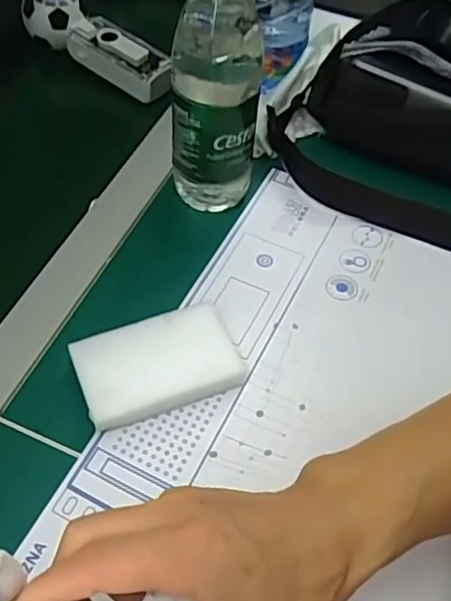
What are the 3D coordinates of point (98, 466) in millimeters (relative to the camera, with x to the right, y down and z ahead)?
(-77, 101, 350)

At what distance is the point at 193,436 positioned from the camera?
36.7cm

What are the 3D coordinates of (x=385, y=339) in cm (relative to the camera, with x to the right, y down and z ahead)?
(11.2, 2.8, 42.8)

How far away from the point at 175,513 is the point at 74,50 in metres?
0.509

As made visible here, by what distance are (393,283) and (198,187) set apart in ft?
0.542

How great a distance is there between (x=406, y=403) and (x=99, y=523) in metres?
0.234

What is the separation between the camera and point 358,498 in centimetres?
26.0

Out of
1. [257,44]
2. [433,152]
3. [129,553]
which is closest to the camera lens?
[129,553]

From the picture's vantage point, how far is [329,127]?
52.8 cm

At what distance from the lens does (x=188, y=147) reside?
438mm

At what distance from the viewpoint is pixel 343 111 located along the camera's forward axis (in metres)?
0.515

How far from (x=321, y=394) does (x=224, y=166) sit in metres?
0.181

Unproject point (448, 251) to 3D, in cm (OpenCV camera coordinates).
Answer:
(16.8, -3.6, 47.0)

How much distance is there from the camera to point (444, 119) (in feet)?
1.583

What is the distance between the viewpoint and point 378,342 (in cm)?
42.5

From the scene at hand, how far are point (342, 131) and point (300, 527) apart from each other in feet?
1.230

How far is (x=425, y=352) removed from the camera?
16.61 inches

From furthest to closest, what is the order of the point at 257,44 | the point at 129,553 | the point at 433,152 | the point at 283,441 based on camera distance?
1. the point at 433,152
2. the point at 257,44
3. the point at 283,441
4. the point at 129,553

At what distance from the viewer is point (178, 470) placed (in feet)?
1.156

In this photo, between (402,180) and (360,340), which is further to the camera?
(402,180)

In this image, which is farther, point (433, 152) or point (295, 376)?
point (433, 152)

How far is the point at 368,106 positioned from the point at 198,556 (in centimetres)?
40.5

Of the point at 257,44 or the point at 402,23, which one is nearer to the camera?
the point at 257,44
